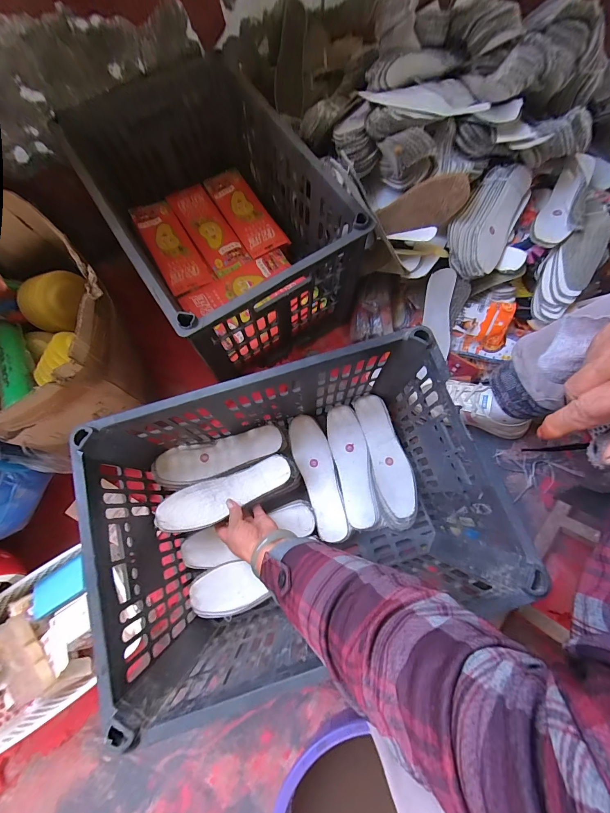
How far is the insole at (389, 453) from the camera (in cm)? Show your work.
Edge pixels: (369, 394), (406, 529)
Physical span ≈ 26.2 cm
Span in the image = √((406 - 369)² + (529 - 394)²) = 140 px
Focal length ≈ 320 px
Depth = focal length × physical span / span in the image = 320 × 26.2 / 140 = 59.9 cm
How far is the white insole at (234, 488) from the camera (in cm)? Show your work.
Edge pixels: (154, 523), (291, 472)
Physical span ≈ 24.1 cm
Span in the image = √((291 - 154)² + (523 - 472)²) = 146 px
Depth = focal length × physical span / span in the image = 320 × 24.1 / 146 = 52.8 cm
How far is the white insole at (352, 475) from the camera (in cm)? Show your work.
Edge pixels: (337, 406), (368, 529)
Physical span ≈ 23.8 cm
Span in the image = √((368 - 337)² + (529 - 406)²) = 127 px
Depth = focal length × physical span / span in the image = 320 × 23.8 / 127 = 60.0 cm
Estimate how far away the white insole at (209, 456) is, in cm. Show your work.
Edge pixels: (152, 475), (282, 437)
Physical span ≈ 23.8 cm
Span in the image = √((282 - 152)² + (475 - 437)²) = 135 px
Depth = focal length × physical span / span in the image = 320 × 23.8 / 135 = 56.4 cm
